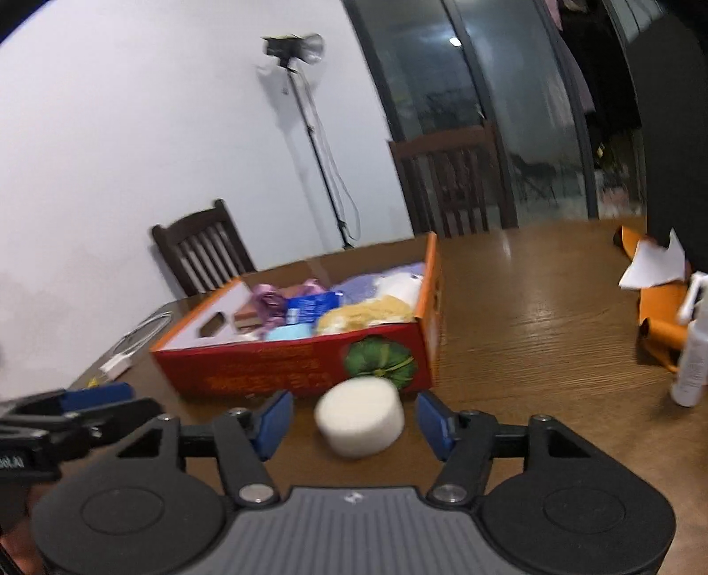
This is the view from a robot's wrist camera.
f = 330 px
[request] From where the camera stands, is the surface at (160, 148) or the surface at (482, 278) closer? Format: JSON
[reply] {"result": "surface at (482, 278)"}
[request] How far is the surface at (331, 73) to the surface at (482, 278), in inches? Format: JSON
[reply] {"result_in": 70.3}
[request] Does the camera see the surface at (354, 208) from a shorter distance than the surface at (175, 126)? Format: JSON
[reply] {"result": false}
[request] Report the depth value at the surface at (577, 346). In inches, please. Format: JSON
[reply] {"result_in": 9.8}
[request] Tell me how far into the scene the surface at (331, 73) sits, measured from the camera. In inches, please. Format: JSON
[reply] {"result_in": 59.6}
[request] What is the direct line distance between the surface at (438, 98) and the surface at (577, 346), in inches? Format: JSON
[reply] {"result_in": 74.9}
